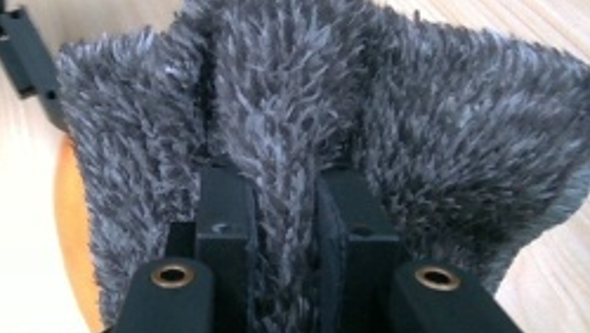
Report the depth value at the surface at (359, 270). In m, please. Just the number.
0.075
Where along the depth axis is the grey fuzzy cloth located at (435, 121), counting from the camera? In m, please. Just the number.
0.093
Looking at this photo, would you say the surface at (553, 20) is nearer to the camera than the surface at (270, 289)? Answer yes or no.
No.
